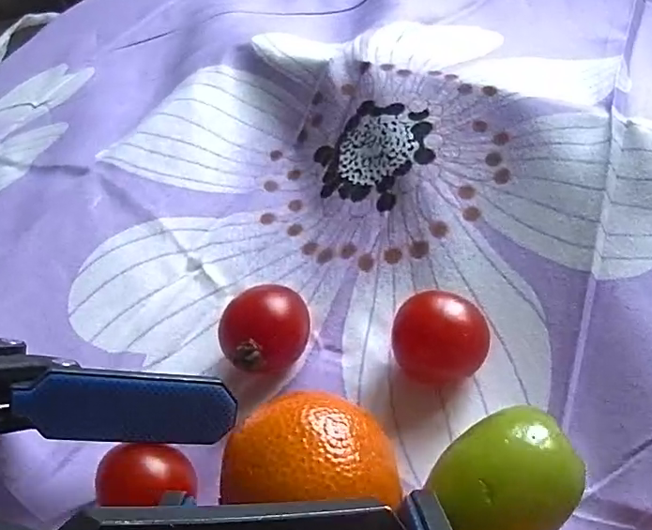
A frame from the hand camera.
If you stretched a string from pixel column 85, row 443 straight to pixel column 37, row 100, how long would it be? Around 11.4 in, point to point.
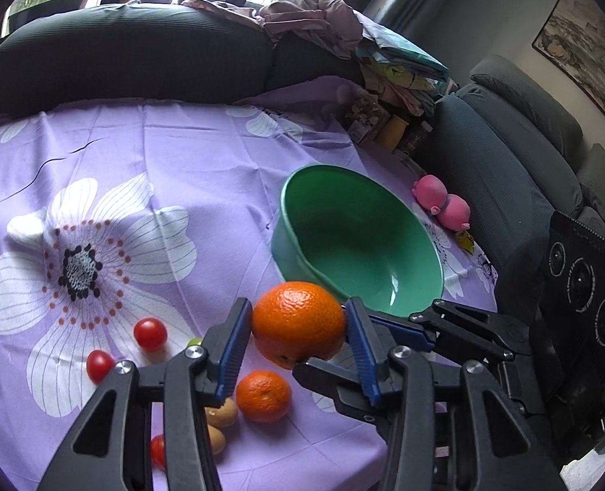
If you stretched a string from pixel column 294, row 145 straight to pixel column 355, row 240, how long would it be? Around 7.7 in, point to point.
